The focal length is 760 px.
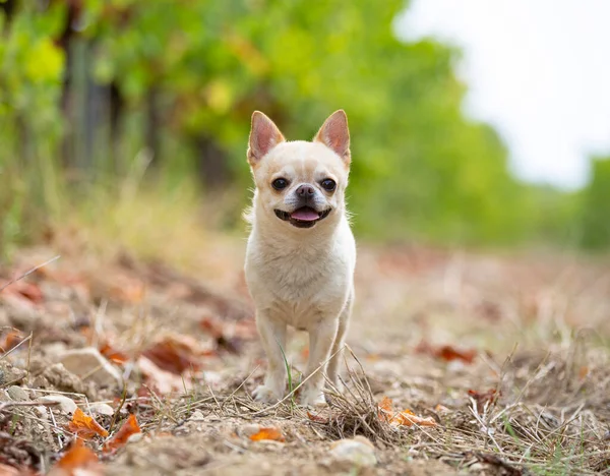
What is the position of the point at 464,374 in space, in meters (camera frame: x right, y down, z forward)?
(1.04, 0.89, 4.95)

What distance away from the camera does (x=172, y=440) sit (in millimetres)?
2504

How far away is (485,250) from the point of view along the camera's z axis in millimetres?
30375

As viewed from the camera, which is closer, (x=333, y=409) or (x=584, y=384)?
(x=333, y=409)

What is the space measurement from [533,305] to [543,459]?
508 cm

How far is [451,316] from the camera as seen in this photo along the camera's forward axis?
8531mm

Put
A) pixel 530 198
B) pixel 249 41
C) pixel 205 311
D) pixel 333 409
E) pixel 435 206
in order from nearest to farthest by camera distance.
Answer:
pixel 333 409, pixel 205 311, pixel 249 41, pixel 435 206, pixel 530 198

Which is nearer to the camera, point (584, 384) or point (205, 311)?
point (584, 384)

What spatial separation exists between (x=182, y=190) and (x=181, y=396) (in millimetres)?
8306

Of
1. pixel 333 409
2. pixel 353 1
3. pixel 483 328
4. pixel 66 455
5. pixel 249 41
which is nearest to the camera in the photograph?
pixel 66 455

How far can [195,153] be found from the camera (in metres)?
21.1

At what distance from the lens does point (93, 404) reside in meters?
3.33

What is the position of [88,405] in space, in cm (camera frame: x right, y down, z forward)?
(-94, 73, 329)

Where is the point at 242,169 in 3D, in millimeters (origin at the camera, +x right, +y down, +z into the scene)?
(-1552, -1704, 18797)

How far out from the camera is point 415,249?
22.4 meters

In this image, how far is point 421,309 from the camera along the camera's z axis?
8914 mm

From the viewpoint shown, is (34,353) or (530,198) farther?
(530,198)

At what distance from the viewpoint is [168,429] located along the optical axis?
279 centimetres

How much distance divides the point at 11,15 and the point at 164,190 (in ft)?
12.7

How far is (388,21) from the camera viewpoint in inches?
882

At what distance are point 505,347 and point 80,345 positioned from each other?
3.51m

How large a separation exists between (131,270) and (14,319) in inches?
103

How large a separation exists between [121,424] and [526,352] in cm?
309
